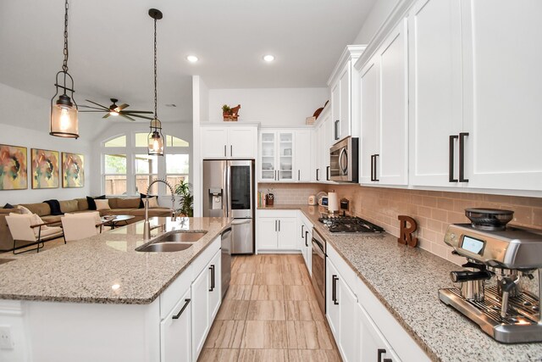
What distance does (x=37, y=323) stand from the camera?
106 centimetres

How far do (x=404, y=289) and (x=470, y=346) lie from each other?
35 centimetres

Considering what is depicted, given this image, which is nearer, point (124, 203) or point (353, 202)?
point (353, 202)

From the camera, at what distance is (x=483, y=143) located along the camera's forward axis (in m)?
0.82

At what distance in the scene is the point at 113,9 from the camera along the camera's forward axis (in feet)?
8.13

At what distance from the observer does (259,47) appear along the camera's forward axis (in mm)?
3184

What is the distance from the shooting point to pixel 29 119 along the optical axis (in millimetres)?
5477

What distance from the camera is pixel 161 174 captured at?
756 cm

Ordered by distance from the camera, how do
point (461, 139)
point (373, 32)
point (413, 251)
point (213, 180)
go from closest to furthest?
point (461, 139)
point (413, 251)
point (373, 32)
point (213, 180)

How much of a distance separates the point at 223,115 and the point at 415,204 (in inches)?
134

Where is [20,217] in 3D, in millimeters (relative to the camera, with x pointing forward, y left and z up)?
(4191, 4360, -635)

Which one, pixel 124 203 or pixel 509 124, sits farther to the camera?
pixel 124 203

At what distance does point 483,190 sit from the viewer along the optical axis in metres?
0.84

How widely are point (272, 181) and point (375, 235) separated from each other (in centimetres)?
253

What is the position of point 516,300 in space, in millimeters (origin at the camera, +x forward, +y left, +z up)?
(852, -868, -423)

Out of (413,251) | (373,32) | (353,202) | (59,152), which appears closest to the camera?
(413,251)

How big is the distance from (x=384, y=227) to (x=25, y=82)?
6525 millimetres

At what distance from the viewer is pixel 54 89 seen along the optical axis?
496 centimetres

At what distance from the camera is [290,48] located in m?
3.23

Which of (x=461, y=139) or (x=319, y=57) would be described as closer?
(x=461, y=139)

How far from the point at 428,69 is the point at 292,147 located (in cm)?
329

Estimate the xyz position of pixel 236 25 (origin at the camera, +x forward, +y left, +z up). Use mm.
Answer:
(2738, 390, 1764)

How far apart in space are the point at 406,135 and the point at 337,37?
2.29 m
